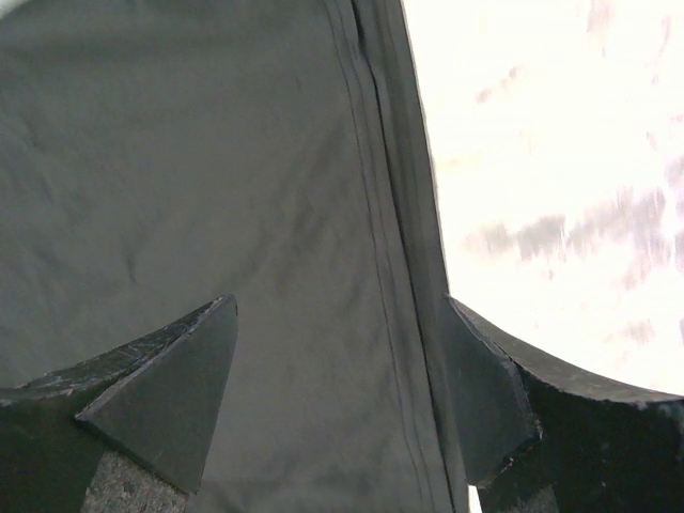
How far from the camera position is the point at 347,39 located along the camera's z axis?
0.224 meters

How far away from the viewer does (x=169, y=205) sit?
26.8 centimetres

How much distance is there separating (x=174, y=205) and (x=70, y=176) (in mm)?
83

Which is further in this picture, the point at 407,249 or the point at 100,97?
the point at 100,97

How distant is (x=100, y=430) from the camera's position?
0.070 meters

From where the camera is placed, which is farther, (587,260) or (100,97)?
(100,97)

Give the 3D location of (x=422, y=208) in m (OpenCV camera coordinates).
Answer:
(0.039, -0.025, 0.230)

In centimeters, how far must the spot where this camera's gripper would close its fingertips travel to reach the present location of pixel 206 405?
5.3

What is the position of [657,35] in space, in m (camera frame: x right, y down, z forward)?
(0.141, -0.100, 0.191)

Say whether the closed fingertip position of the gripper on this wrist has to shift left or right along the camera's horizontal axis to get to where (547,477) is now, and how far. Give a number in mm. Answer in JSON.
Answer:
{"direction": "right", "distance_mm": 37}

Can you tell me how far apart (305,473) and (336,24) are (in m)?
0.276

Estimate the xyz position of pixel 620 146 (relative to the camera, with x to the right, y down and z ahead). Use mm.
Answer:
(131, -52, 202)

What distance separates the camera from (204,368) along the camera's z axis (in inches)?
4.65

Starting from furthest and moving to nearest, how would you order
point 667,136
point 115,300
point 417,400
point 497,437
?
point 115,300 > point 417,400 > point 667,136 > point 497,437

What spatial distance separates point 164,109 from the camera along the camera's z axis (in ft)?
0.843

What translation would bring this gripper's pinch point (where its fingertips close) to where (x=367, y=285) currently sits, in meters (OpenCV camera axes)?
(0.015, 0.000, 0.096)

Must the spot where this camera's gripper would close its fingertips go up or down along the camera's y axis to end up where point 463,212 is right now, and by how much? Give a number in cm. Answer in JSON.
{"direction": "up", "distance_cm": 4.1}

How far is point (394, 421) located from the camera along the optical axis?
256 millimetres

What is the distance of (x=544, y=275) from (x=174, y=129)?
0.759 ft

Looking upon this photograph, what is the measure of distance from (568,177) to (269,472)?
0.261 meters

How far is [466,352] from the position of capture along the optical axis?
11.3 cm

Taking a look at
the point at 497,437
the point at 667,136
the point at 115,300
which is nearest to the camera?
the point at 497,437

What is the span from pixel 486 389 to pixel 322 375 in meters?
0.180

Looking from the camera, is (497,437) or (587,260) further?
(587,260)

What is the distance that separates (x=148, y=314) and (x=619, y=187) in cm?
29.3

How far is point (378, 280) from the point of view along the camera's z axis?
0.243 meters

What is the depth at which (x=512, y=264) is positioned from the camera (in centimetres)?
22.4
